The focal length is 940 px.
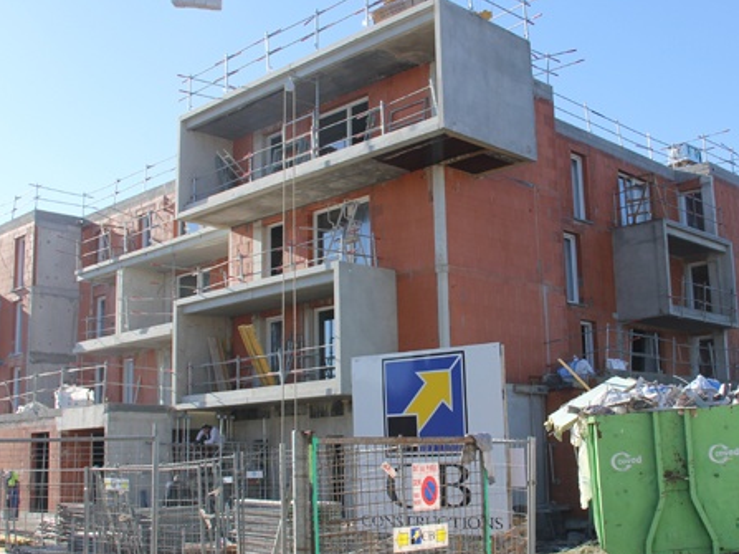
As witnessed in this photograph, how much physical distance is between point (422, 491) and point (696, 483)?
20.9 ft

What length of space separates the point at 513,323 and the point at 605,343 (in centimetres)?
462

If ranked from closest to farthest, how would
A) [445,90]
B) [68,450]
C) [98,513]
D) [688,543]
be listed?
[688,543]
[98,513]
[445,90]
[68,450]

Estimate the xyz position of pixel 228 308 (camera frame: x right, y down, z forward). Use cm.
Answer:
(-375, 84, 2522)

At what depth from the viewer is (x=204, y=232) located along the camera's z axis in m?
29.1

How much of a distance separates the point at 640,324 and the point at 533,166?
633cm

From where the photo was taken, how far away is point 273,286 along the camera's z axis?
75.6 feet

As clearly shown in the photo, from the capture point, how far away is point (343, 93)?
2502 centimetres

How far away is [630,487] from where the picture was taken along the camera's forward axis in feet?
44.8

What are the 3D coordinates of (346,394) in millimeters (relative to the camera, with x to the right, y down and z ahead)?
(-511, 2600, 20801)

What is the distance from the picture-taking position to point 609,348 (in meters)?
25.7

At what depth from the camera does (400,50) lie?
73.5ft

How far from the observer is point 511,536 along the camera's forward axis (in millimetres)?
10578

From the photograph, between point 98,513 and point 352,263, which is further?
point 352,263

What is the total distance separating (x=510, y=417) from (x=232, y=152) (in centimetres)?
1234

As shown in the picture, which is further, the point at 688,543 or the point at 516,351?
the point at 516,351

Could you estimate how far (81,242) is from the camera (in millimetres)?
37896

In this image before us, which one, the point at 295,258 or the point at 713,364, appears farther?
the point at 713,364

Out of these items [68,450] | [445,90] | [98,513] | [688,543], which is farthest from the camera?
[68,450]

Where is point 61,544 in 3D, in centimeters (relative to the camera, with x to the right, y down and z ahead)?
(-534, 466, 1637)

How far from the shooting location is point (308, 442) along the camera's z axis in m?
7.44

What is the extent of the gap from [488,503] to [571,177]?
18.3 metres

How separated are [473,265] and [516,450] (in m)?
11.8
